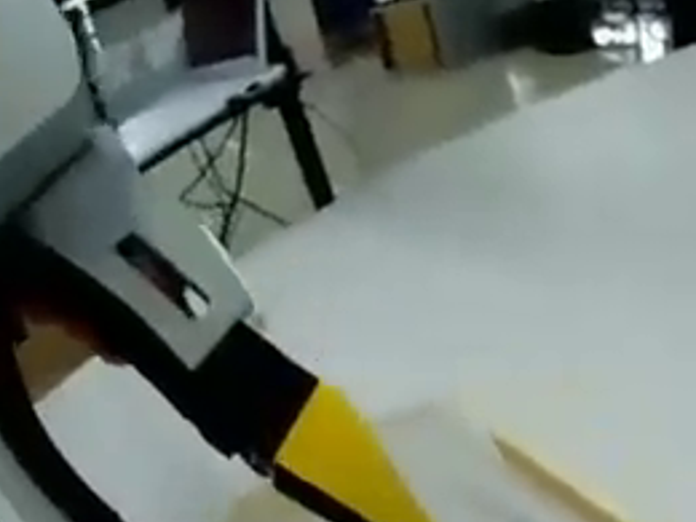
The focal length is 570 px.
What's the camera depth reading for the surface at column 301, row 408, in cm? A rough figure will do.

Roughly 12 centimetres

Out of the surface at column 156, row 309 and the surface at column 397, row 327, which one is the farther away?

The surface at column 397, row 327

How far is the surface at column 472, row 30 from me, looking through this camera, in cm? A rough figure will do.

Roughly 472 centimetres

Looking at this photo, what's the depth of the surface at column 461, row 456, in cm? A rough figure will do.

Roughly 25 centimetres

Find the depth of the surface at column 499, row 49. Report lengths in cm. A rough figure will do.

Roughly 482 centimetres

